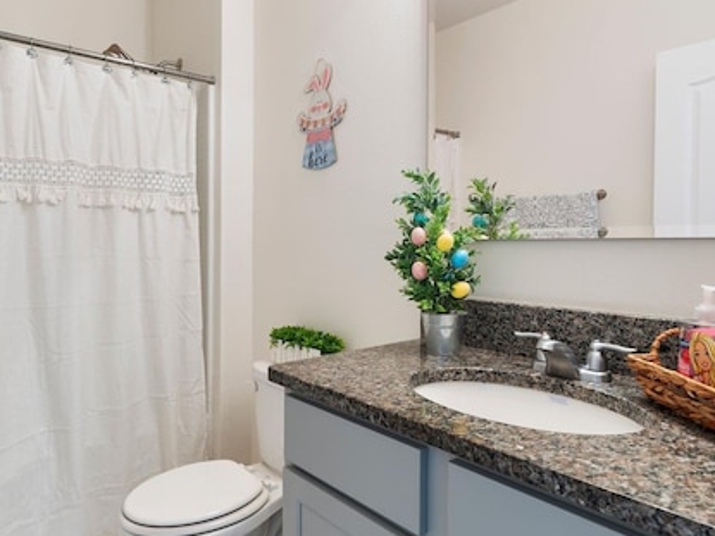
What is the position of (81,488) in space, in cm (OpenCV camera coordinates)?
(-103, 82, 176)

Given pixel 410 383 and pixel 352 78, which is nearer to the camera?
pixel 410 383

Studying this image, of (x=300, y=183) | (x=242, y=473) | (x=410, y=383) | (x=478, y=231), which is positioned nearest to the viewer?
(x=410, y=383)

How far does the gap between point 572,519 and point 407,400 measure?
30 centimetres

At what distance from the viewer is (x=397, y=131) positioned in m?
1.50

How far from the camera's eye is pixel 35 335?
1.64 meters

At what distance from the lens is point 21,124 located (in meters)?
1.58

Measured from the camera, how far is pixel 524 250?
128cm

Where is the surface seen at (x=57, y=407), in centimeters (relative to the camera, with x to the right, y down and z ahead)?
(-109, 51, 170)

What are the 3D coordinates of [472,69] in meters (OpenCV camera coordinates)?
(0.30, -0.53, 1.33)

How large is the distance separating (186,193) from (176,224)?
138mm

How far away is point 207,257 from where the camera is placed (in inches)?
82.6

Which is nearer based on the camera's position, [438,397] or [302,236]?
[438,397]

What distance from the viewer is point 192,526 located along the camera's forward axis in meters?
1.30

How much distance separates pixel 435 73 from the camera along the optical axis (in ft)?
4.58

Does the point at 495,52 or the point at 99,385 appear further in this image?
the point at 99,385

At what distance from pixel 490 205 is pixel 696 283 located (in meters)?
0.46

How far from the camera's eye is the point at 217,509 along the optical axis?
1.36 m

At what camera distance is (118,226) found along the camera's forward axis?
5.94 feet

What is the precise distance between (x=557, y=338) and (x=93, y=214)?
159 cm

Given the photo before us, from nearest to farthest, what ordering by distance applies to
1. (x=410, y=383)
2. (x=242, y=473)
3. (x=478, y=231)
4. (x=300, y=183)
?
1. (x=410, y=383)
2. (x=478, y=231)
3. (x=242, y=473)
4. (x=300, y=183)

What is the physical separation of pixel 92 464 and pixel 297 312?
96 centimetres

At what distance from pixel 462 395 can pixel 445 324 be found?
0.18 metres
